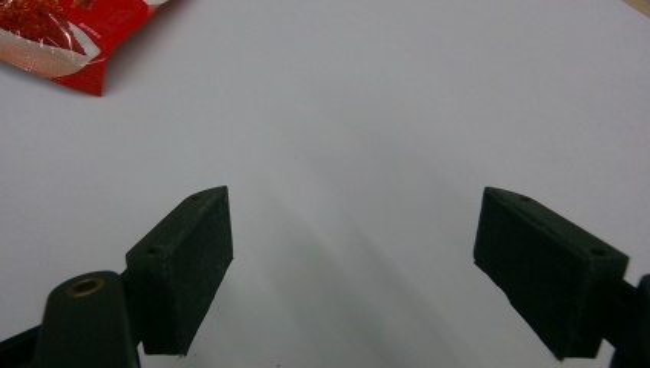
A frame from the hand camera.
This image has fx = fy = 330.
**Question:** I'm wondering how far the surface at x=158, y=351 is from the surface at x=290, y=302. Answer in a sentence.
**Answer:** The Euclidean distance from the surface at x=290, y=302 to the surface at x=158, y=351 measures 6.1 centimeters.

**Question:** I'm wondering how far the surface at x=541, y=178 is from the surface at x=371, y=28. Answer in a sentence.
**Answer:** The Euclidean distance from the surface at x=371, y=28 to the surface at x=541, y=178 measures 13.4 centimeters.

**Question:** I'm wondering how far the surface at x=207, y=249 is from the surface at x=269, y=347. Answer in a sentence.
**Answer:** The Euclidean distance from the surface at x=269, y=347 to the surface at x=207, y=249 measures 5.4 centimeters.

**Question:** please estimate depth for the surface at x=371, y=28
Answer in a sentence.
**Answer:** The surface at x=371, y=28 appears at a camera distance of 21.3 centimeters.

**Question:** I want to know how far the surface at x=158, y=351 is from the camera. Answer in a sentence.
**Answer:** The surface at x=158, y=351 lies at roughly 6.7 centimeters from the camera.

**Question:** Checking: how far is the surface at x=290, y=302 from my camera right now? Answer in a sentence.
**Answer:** The surface at x=290, y=302 sits 12.3 centimeters from the camera.

